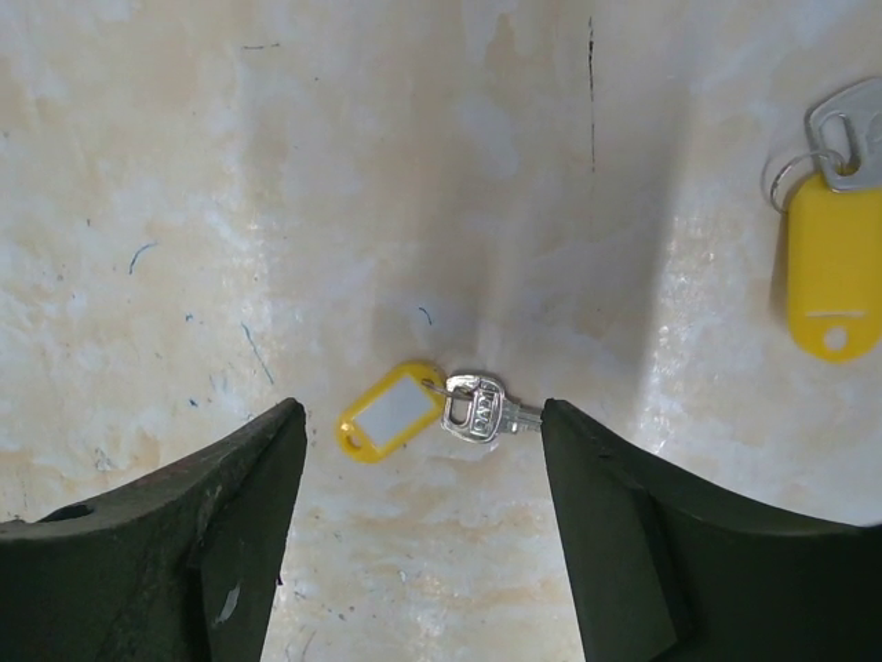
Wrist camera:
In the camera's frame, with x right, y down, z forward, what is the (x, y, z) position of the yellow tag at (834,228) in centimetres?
(9.9, -2.7, 13.4)
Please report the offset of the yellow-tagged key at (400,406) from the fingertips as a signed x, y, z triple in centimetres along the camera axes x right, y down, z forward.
(-1.0, 0.4, 3.8)
